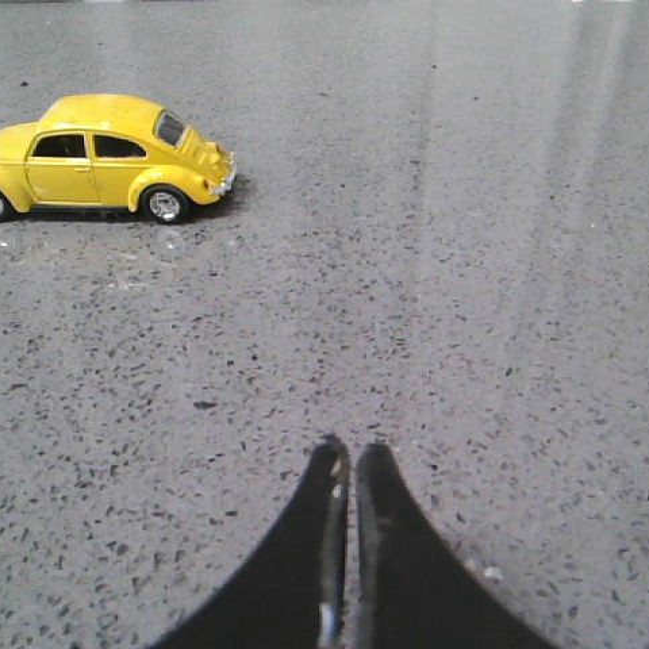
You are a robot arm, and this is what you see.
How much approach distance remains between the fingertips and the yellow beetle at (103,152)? ~16 centimeters
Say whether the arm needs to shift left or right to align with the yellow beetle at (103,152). left
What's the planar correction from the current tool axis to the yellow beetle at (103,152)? 9 centimeters left, then 4 centimeters up
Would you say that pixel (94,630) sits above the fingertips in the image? no
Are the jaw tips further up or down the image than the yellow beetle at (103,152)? down
